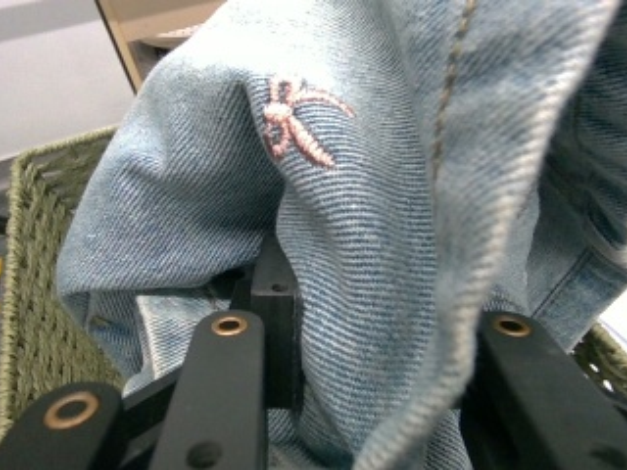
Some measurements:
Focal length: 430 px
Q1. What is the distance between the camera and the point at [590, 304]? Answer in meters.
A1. 0.124 meters

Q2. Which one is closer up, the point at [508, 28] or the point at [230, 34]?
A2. The point at [508, 28]

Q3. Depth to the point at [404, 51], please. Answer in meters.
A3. 0.077 meters

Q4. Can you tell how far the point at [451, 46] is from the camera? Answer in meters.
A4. 0.068 meters

